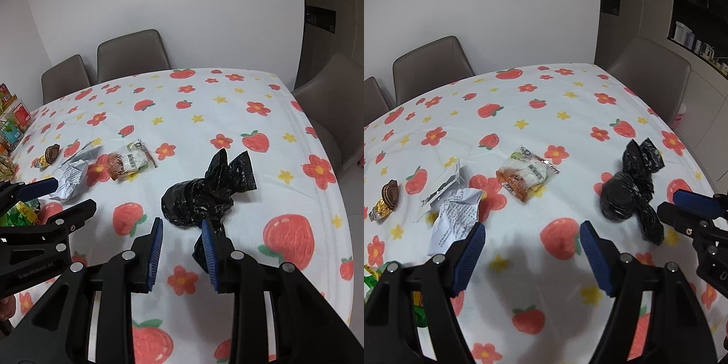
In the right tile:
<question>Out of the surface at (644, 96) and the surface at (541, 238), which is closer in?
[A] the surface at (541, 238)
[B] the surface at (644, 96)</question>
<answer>A</answer>
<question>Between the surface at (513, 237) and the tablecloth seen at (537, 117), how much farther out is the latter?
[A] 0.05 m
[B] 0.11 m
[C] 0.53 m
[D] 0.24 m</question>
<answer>B</answer>
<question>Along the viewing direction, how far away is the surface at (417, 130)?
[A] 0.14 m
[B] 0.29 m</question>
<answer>B</answer>
